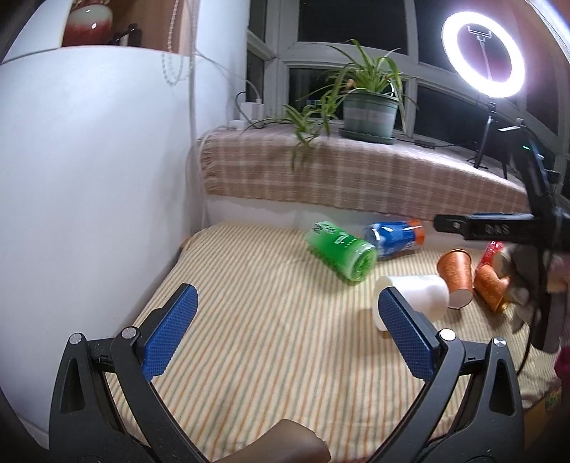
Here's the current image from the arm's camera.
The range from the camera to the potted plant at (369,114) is 42.5 cm.
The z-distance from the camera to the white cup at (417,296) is 22.2 cm.
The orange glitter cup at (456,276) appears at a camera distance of 26.5 cm.
